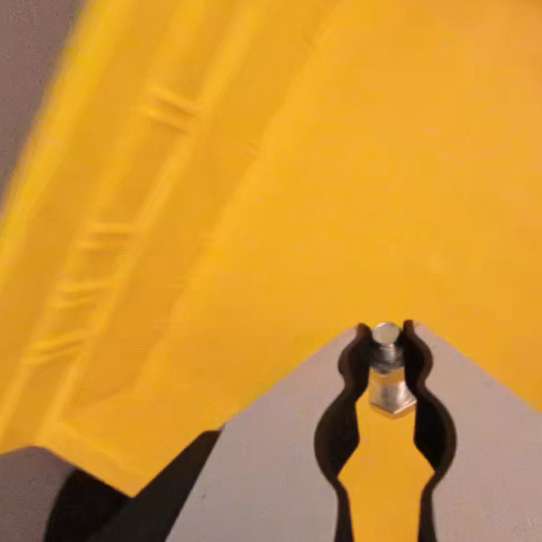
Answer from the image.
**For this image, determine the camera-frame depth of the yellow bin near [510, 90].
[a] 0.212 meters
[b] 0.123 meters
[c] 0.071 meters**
[a] 0.212 meters

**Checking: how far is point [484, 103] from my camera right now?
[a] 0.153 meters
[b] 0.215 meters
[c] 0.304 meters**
[b] 0.215 meters

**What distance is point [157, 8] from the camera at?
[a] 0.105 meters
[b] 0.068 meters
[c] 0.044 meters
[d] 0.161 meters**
[d] 0.161 meters

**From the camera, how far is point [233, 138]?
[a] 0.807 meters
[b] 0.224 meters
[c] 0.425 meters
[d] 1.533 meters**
[b] 0.224 meters

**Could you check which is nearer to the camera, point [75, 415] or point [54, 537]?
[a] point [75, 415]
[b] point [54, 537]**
[a] point [75, 415]

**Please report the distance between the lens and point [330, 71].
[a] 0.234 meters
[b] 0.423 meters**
[a] 0.234 meters

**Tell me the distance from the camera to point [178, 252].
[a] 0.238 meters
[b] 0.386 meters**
[a] 0.238 meters

